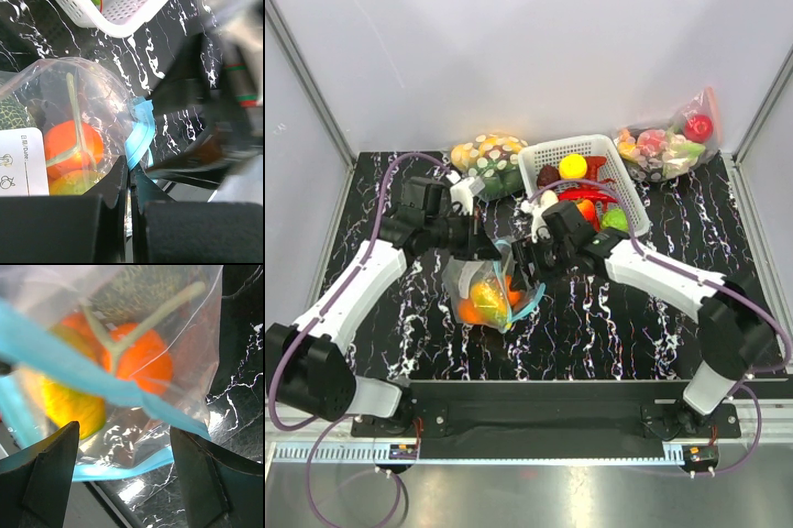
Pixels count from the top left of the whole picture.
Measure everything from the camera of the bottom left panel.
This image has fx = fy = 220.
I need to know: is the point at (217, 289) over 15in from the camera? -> no
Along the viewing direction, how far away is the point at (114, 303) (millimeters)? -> 239mm
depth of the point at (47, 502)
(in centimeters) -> 8.8cm
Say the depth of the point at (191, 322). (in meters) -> 0.226m
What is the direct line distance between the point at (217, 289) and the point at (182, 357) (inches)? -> 2.9in
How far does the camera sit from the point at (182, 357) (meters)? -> 0.233m
